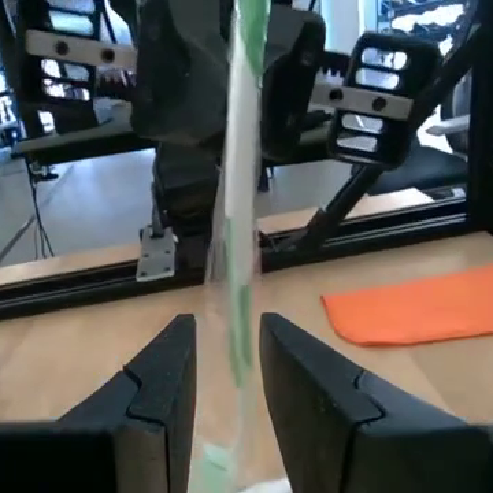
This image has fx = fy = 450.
(1) How far apart are the fingertips and the brush shaft at x=232, y=234?
Solution: 30 mm
